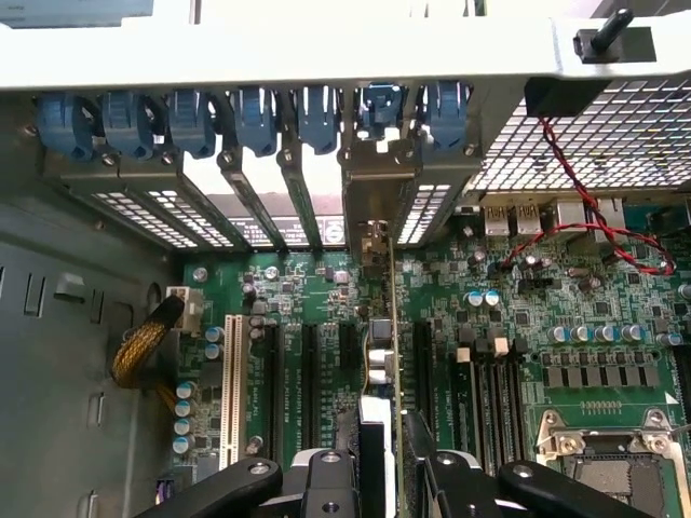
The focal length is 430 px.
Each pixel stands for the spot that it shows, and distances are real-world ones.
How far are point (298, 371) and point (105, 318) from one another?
10.0 cm

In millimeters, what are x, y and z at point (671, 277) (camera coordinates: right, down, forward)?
(187, 8, 241)

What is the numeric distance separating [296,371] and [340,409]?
31mm

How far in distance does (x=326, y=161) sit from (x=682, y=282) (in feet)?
0.743

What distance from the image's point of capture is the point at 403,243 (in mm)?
235

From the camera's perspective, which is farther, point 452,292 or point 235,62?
point 452,292

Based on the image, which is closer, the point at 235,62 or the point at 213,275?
the point at 235,62

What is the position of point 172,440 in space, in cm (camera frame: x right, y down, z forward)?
(-9.4, 9.6, 22.9)

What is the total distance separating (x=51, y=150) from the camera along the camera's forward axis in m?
0.144

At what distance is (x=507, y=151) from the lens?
0.178 metres

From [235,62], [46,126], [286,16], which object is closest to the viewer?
[235,62]

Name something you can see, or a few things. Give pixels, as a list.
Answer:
- gpu (380, 324)

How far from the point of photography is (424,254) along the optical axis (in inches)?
9.72

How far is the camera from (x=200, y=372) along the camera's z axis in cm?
23.4

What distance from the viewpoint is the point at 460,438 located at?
0.223m

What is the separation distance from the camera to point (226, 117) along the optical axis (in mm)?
139

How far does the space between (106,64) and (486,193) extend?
0.176m

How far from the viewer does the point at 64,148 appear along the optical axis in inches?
5.30
